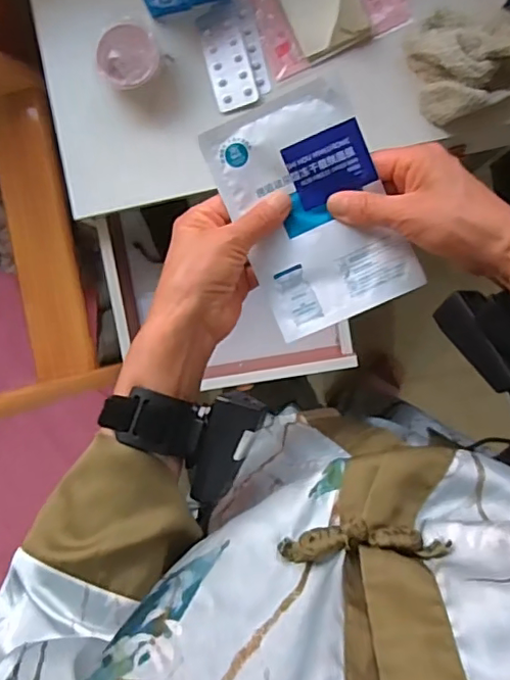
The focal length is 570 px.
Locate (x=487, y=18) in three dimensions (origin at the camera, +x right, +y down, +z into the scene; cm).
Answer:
(23.9, -33.2, 57.8)

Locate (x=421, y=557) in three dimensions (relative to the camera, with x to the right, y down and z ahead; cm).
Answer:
(8.3, 10.8, 29.3)

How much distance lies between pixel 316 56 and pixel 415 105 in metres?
0.116

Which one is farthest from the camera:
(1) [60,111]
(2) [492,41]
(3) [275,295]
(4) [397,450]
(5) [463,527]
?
(1) [60,111]

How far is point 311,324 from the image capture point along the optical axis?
1.341 ft

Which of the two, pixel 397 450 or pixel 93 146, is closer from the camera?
pixel 397 450

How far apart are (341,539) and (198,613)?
79 millimetres

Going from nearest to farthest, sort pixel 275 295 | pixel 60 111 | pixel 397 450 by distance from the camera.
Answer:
pixel 397 450
pixel 275 295
pixel 60 111

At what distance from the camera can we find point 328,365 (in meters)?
0.663

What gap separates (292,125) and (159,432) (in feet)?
0.744

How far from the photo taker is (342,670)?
9.42 inches

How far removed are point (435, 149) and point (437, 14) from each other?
0.282 m

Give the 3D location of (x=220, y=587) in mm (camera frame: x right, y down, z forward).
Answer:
(-16, 113, 267)

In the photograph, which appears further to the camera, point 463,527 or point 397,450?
point 397,450

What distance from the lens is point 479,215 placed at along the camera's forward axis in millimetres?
354

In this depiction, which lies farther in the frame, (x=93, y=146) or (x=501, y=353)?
(x=93, y=146)

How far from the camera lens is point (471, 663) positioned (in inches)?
9.67

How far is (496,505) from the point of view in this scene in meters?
0.328

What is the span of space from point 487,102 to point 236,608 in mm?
515

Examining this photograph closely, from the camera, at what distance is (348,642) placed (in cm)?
25.4

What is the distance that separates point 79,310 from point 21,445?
1.045 feet

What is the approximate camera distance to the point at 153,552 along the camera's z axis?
348 mm

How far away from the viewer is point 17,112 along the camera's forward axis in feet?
2.210
